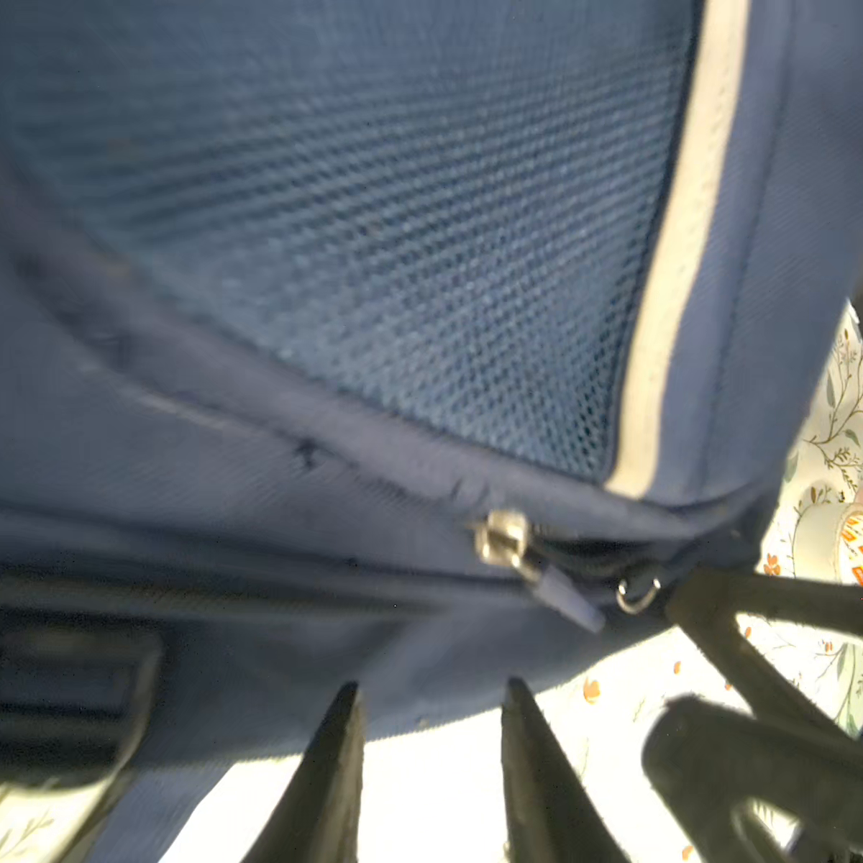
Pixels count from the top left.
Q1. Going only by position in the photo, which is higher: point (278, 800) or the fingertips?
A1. The fingertips.

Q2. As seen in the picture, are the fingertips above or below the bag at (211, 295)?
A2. Below.

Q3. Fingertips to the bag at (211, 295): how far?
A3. 0.081 m.

